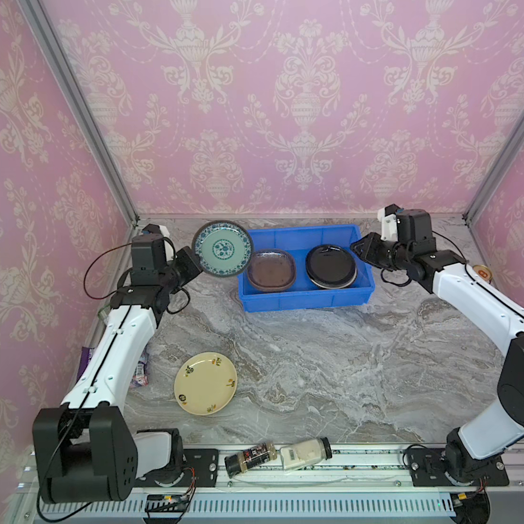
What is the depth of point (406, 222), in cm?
69.7
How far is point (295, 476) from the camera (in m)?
0.747
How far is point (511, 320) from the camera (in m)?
0.495
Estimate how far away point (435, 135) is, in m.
1.029
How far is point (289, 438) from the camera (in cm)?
79.7
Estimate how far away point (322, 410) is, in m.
0.835
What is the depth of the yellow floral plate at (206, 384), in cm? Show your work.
Endpoints: (174, 384), (237, 384)
Physical size: about 15.4 cm
Apparent size = 237 - 174 = 63 px
Focal length: about 350 px
Distance = focal length * physical size / apparent size = 350 * 15.4 / 63 = 85.6 cm
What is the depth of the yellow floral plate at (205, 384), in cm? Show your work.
Endpoints: (205, 351), (205, 416)
Physical size: about 15.3 cm
Apparent size = 416 - 351 = 65 px
Distance = focal length * physical size / apparent size = 350 * 15.3 / 65 = 82.4 cm
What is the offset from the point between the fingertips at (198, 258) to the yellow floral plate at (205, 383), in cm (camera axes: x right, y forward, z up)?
1.4, 1.7, -30.8
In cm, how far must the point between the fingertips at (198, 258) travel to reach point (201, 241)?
4.6
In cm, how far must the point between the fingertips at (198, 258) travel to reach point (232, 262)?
8.3
